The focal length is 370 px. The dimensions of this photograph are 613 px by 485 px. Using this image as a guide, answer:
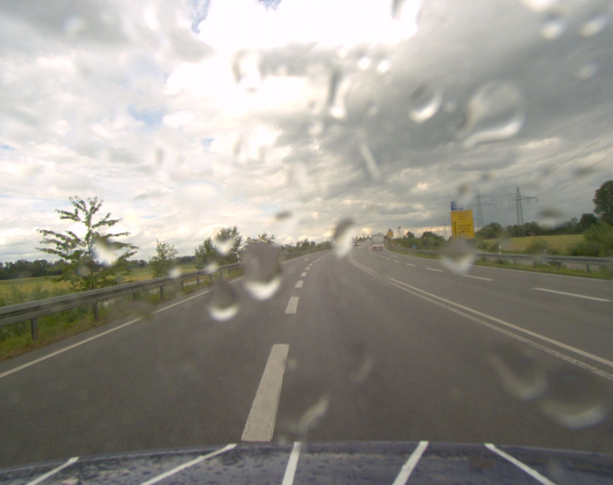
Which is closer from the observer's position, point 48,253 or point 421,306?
point 421,306

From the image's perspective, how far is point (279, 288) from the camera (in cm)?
1542

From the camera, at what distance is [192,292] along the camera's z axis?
47.3ft

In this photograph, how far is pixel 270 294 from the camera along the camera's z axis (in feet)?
44.2

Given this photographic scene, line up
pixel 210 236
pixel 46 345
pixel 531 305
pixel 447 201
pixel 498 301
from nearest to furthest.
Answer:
pixel 46 345 → pixel 531 305 → pixel 498 301 → pixel 447 201 → pixel 210 236

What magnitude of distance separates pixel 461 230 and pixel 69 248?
3205cm

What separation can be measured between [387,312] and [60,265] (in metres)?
16.2

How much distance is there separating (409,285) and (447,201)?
23.6 meters

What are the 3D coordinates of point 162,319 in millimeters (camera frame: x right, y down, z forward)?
(-3598, 1926, 9162)

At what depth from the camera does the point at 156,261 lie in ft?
94.3

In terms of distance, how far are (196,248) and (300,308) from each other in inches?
1267

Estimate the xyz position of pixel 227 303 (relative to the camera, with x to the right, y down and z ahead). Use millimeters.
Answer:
(-2449, 1895, 11383)

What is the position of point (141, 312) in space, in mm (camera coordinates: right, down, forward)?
(-4641, 1956, 10273)

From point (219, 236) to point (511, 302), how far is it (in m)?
43.5

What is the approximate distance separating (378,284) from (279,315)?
7.89 metres

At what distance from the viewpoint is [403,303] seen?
35.2 ft

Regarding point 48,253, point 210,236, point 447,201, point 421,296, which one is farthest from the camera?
point 210,236

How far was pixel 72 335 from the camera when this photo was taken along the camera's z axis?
784cm

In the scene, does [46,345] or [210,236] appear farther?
[210,236]

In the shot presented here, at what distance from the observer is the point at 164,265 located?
29222mm

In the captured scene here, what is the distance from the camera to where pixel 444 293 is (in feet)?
40.9

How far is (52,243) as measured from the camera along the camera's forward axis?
16985mm

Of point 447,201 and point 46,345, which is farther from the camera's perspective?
point 447,201
